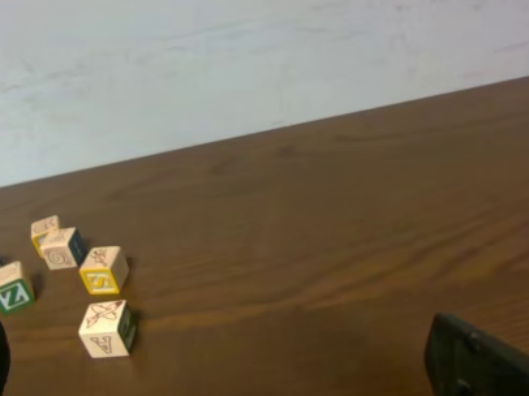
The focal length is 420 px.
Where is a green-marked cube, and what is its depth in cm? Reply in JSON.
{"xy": [11, 289], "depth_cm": 36.9}
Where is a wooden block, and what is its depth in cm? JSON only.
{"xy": [103, 270], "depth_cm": 36.7}
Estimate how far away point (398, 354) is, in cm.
26.8
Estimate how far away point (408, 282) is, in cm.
31.7
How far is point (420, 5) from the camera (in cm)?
52.9
